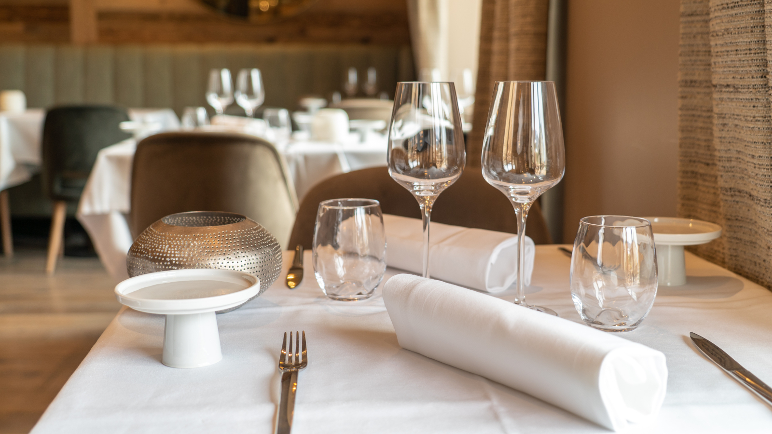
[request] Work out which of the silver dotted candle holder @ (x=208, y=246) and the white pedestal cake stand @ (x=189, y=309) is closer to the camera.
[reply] The white pedestal cake stand.
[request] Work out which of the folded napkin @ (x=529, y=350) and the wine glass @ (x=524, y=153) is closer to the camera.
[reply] The folded napkin.
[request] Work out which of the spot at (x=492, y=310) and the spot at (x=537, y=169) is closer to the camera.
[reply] The spot at (x=492, y=310).
